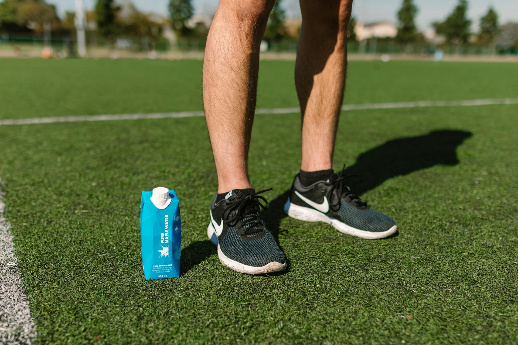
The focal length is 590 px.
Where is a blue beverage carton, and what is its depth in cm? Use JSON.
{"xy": [160, 233], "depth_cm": 111.6}
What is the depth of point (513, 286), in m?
1.143
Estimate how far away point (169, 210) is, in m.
1.105
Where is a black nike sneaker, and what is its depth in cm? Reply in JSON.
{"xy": [337, 208], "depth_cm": 138.7}
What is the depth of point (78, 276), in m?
1.150
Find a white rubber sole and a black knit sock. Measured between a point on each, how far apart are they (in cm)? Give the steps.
White rubber sole: pixel (332, 221), depth: about 139.1 cm
Black knit sock: pixel (314, 176), depth: about 143.5 cm
Offset across the image: about 11.1 cm
Depth offset = 143.5 - 139.1 = 4.4 cm
Distance = sqrt(offset across the image^2 + depth offset^2) = sqrt(11.1^2 + 4.4^2) = 11.9 cm
